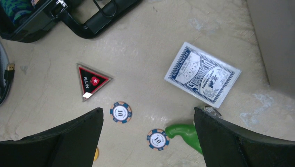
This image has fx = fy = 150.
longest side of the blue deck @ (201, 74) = 0.094 meters
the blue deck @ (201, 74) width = 0.065 meters
